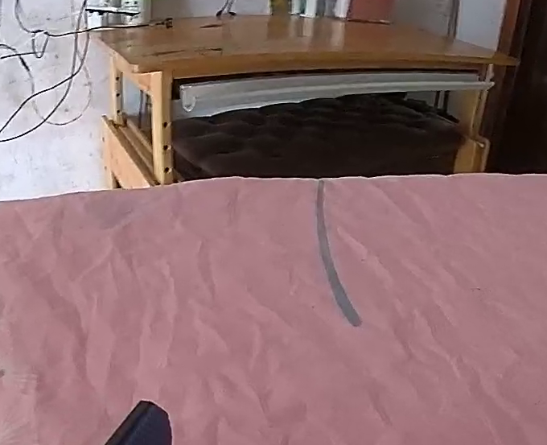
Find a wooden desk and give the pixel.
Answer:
[288,40]

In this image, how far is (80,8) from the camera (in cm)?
128.1

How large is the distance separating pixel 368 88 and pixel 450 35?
1.19 m

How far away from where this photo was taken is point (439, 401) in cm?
19.4

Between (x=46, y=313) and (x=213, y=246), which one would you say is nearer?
(x=46, y=313)

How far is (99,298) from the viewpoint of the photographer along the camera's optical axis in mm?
248

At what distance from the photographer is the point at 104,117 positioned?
1450 millimetres

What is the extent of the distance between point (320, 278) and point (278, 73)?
33.94 inches

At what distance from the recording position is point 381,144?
4.198 feet

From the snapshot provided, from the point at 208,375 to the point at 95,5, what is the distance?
1383 millimetres

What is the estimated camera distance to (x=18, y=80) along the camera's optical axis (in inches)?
50.81

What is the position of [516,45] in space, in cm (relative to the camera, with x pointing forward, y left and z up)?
(179.4, -97.7, 77.0)

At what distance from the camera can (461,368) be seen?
0.697ft

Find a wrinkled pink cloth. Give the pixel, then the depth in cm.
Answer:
[167, 298], 25.3 cm

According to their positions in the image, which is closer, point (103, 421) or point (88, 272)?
point (103, 421)

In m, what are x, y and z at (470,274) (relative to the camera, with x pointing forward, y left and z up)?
(0.282, -0.119, -0.031)

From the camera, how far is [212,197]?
0.35 metres

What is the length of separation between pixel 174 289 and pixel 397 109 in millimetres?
1447

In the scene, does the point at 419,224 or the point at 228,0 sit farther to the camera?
the point at 228,0
